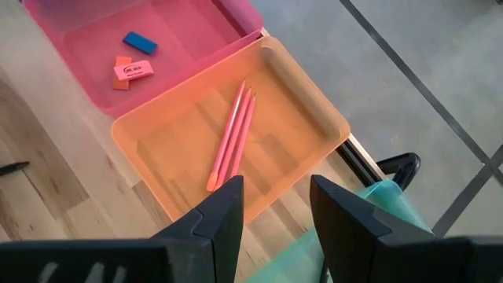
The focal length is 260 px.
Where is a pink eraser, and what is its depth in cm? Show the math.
Location: (137, 70)
Edges: (116, 74), (151, 67)
Size in the image = sqrt((151 - 116)**2 + (74 - 67)**2) = 36 px
Actual size ~ 4.9 cm
Distance from the camera = focal length * actual size / size in the image = 260 * 4.9 / 36 = 35.4 cm
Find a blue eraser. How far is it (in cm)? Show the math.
Location: (135, 40)
Edges: (126, 35), (154, 50)
Size in the image = sqrt((154 - 126)**2 + (50 - 35)**2) = 32 px
Actual size ~ 4.7 cm
Distance from the camera = focal length * actual size / size in the image = 260 * 4.7 / 32 = 38.2 cm
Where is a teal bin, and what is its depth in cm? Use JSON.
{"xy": [294, 267], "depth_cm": 34.9}
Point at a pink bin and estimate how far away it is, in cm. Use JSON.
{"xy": [200, 30], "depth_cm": 42.6}
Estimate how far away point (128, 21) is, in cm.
40.2
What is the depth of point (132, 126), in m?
0.327
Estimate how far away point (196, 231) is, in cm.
6.1
